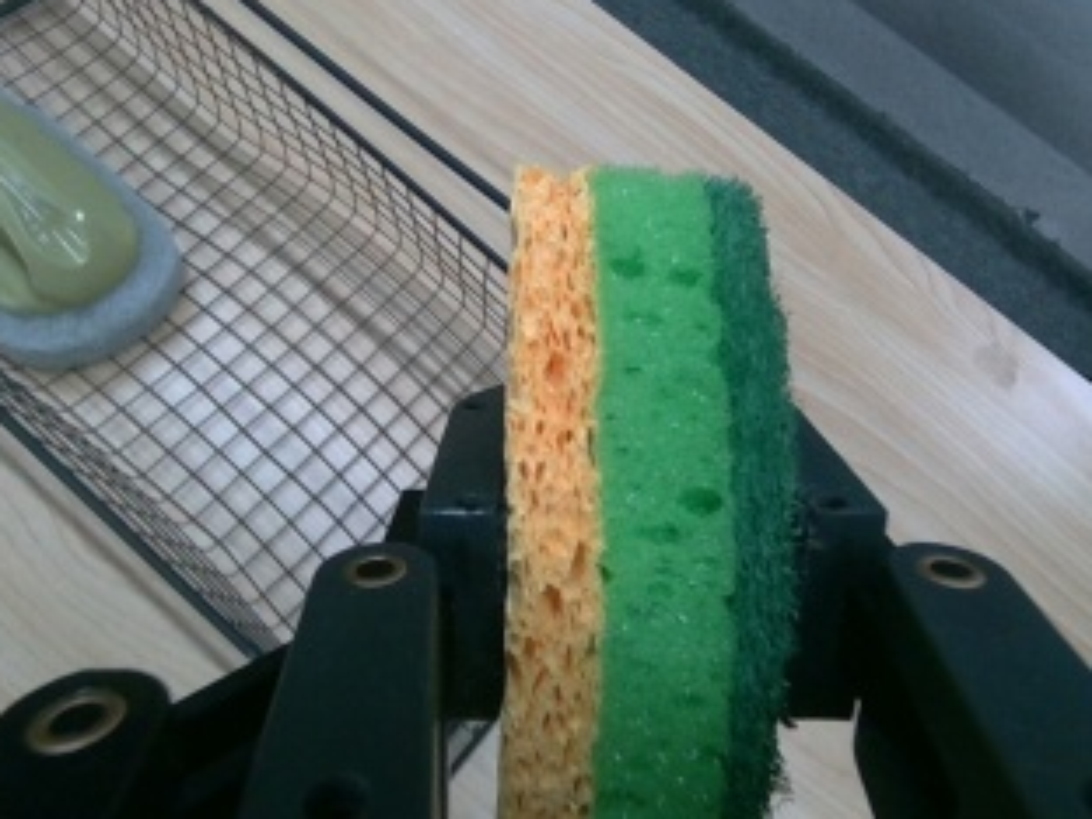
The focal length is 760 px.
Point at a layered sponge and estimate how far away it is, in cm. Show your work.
Position in the image: (645, 393)
Opposite edges: (510, 490), (793, 496)
Apparent size = √((793 − 510)² + (496 − 490)²) = 283 px
True size ≈ 2.7 cm
Distance from the camera = focal length × true size / apparent size = 760 × 2.7 / 283 = 7.3 cm
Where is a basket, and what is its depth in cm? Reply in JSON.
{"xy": [239, 442], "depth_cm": 29.9}
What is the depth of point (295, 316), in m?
0.322
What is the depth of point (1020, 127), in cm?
130.8
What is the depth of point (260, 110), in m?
0.355
